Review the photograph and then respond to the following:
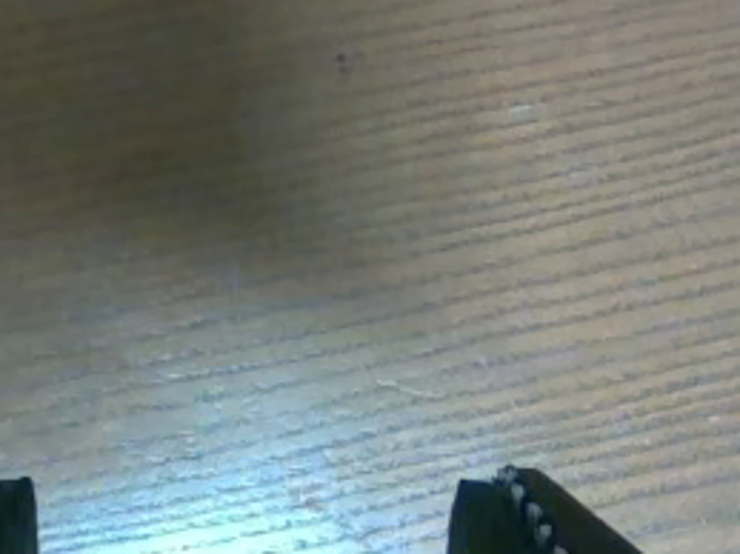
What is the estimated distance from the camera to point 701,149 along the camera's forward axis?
0.679 feet

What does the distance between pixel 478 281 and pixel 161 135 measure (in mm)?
71

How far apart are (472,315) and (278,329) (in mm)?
40

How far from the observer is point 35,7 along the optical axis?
0.172 metres

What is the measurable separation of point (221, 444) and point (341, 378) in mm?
27

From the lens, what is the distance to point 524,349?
0.647 feet

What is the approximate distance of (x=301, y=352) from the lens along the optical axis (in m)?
0.186

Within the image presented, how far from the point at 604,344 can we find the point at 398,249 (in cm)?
4.8

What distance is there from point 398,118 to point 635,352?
6.9 cm

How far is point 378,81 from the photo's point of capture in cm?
19.0

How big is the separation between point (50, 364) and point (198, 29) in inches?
2.83

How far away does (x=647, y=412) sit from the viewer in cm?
20.4

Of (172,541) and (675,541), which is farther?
(675,541)

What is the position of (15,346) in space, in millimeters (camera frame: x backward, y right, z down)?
(-172, -68, 14)

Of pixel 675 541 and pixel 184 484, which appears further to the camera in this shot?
pixel 675 541

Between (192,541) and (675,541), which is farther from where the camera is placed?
(675,541)

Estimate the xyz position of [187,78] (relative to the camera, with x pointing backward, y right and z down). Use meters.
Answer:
(-0.180, -0.037, -0.040)

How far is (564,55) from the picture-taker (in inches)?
7.85

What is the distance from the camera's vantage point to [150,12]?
0.584 feet

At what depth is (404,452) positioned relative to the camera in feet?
0.627

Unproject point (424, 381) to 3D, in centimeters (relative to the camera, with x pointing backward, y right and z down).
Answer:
(-19.2, 1.0, 2.1)
